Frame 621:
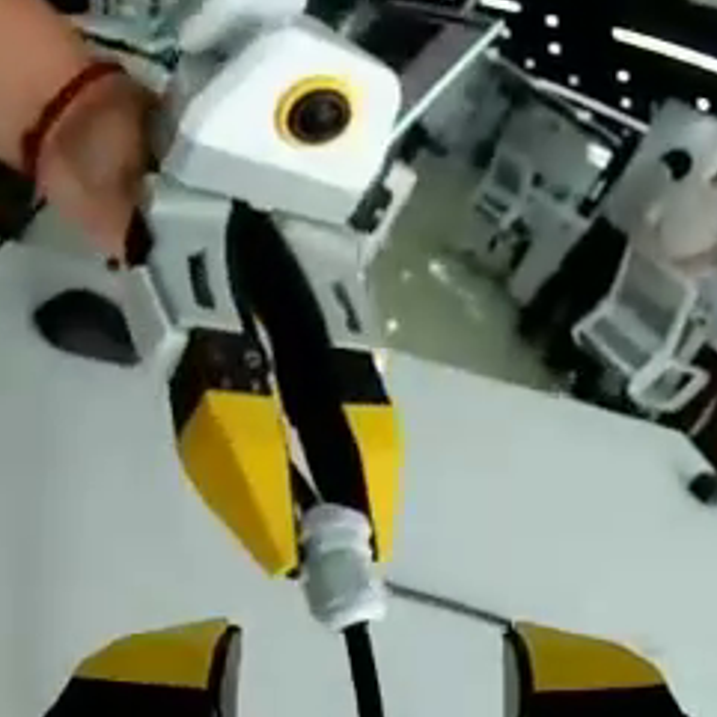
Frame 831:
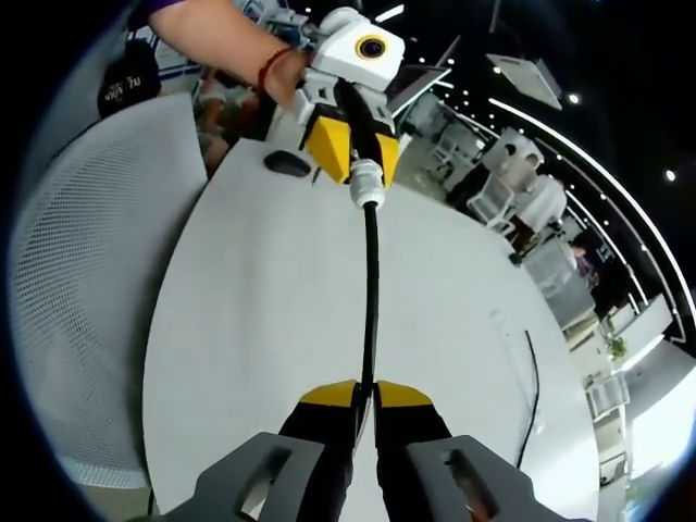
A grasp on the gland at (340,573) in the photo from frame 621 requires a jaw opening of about 1.7 centimetres.
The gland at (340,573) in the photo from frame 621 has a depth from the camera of 13.4 centimetres.
